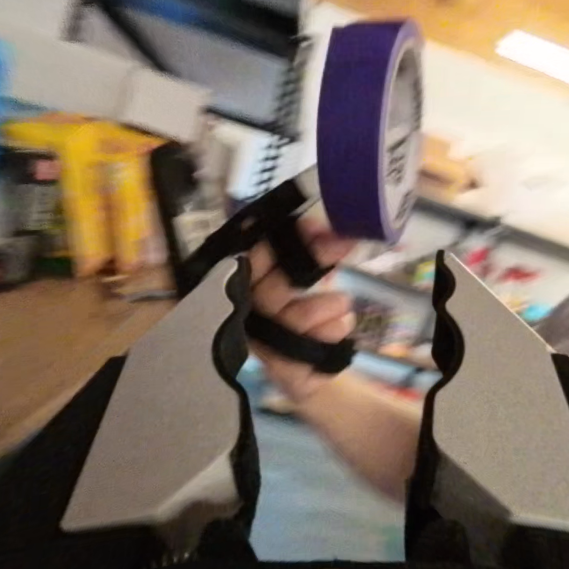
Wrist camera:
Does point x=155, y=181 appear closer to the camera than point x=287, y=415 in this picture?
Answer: yes
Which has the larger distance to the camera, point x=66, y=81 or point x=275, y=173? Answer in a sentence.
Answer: As for point x=66, y=81 and point x=275, y=173, the farther away is point x=275, y=173.
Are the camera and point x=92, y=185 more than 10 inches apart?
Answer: yes
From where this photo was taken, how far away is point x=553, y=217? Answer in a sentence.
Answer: In this image, the depth of point x=553, y=217 is roughly 131.3 inches.
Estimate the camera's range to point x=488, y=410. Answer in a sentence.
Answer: The picture puts point x=488, y=410 at a depth of 2.9 inches.
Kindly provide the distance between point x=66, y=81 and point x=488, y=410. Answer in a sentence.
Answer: The 3D distance between point x=66, y=81 and point x=488, y=410 comes to 29.3 inches.
